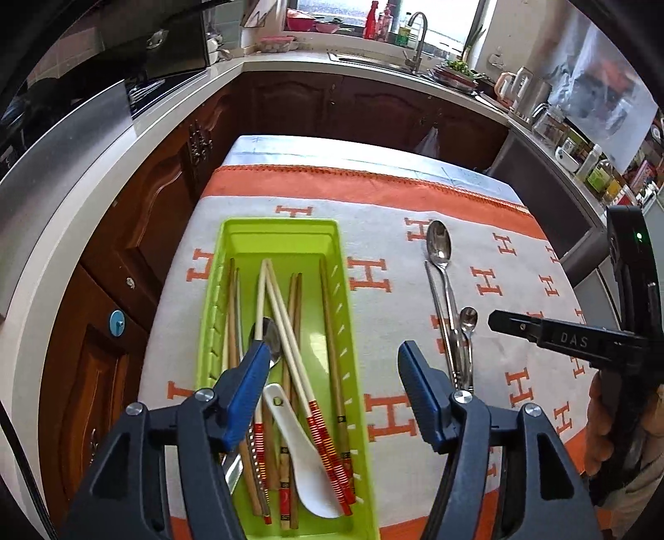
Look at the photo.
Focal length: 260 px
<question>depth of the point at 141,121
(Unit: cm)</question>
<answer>~26.9 centimeters</answer>
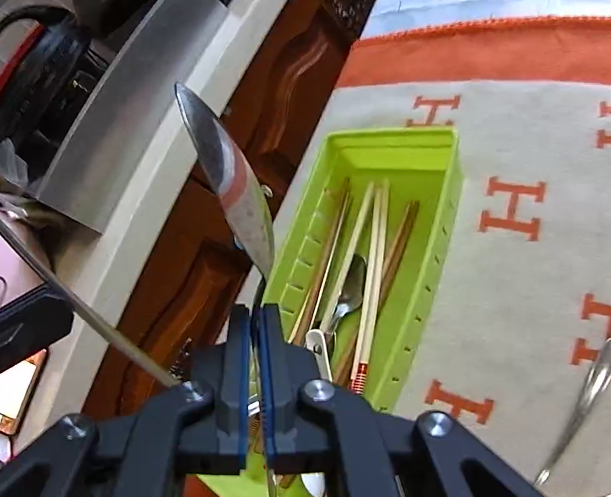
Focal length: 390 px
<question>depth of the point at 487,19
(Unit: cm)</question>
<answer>~31.2 centimeters</answer>
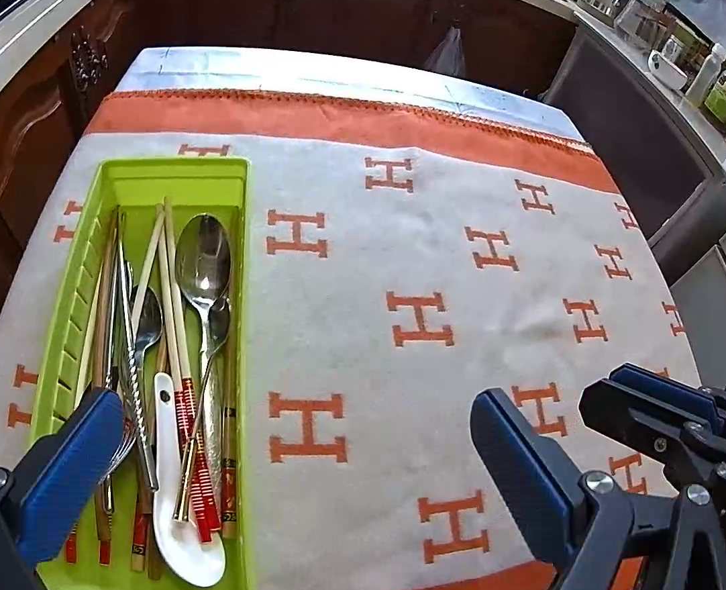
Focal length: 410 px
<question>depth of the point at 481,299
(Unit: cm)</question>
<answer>~32.8 centimeters</answer>
